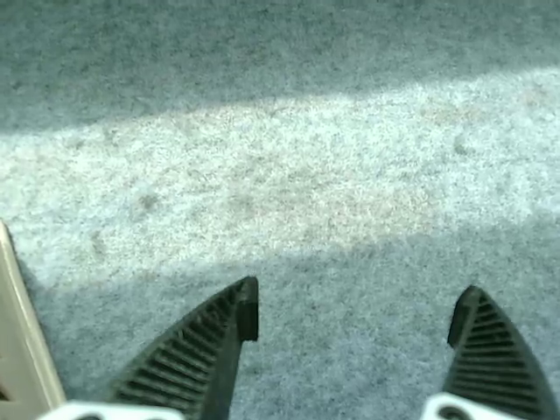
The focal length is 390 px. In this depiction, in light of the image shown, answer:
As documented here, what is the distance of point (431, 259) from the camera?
17.7 cm

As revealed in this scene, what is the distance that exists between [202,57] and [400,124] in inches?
4.71

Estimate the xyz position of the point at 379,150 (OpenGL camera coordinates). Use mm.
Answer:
(46, 30, -203)

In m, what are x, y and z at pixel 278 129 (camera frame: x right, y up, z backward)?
(-0.006, 0.042, -0.207)

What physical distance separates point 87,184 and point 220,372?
137 mm

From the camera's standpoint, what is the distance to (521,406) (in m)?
0.076

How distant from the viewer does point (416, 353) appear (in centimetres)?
15.8

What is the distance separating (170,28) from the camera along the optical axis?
0.242 metres

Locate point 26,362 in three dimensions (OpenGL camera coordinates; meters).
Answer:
(-0.093, -0.054, -0.140)

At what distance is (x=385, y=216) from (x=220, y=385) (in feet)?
0.391

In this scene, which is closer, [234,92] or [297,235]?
[297,235]

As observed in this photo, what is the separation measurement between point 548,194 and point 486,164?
0.032 metres

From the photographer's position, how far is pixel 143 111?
8.24 inches

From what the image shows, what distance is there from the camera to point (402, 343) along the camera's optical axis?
0.525 feet

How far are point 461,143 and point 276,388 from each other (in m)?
0.152

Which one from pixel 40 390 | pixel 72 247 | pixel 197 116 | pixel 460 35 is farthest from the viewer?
pixel 460 35

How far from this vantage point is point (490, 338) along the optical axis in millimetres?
93

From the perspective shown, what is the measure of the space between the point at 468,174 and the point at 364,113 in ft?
0.204

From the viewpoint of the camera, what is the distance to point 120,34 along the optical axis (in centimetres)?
23.7

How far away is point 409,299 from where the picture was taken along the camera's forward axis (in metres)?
0.168

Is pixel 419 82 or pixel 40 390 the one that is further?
pixel 419 82

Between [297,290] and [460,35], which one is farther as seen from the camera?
[460,35]

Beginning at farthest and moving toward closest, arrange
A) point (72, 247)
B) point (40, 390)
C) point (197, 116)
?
point (197, 116), point (72, 247), point (40, 390)
